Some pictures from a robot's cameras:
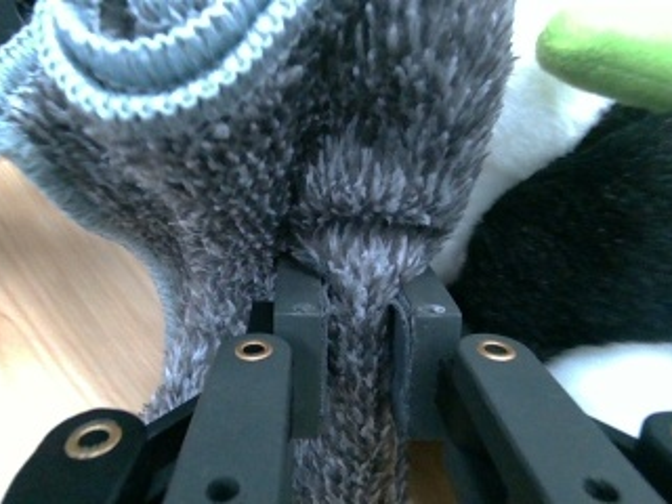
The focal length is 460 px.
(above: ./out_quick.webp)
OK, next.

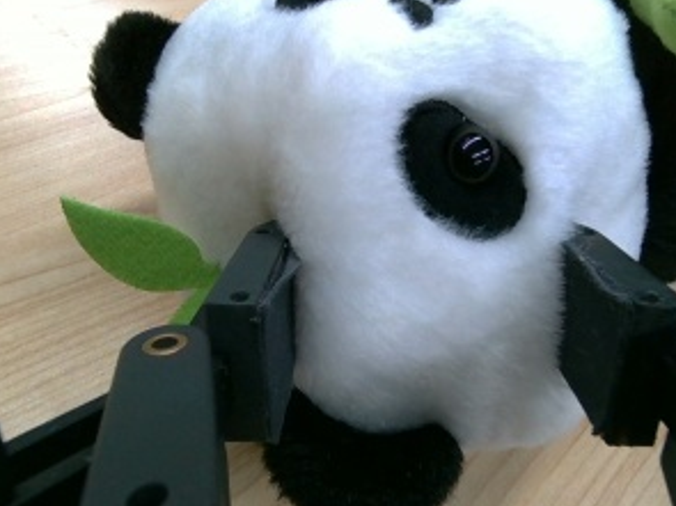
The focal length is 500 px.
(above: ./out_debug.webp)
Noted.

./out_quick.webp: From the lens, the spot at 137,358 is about 159 mm away.
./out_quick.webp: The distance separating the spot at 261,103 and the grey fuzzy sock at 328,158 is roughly 15 mm.
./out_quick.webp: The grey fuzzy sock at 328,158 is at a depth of 81 mm.
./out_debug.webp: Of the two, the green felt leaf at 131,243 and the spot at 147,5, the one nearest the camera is the green felt leaf at 131,243.
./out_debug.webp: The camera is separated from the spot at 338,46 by 79 mm.
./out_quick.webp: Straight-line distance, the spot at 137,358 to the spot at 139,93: 122 mm.
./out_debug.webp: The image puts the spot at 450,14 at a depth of 80 mm.
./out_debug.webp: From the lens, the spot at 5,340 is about 139 mm away.
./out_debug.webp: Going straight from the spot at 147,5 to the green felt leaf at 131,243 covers 170 mm.
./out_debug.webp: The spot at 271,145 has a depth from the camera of 88 mm.
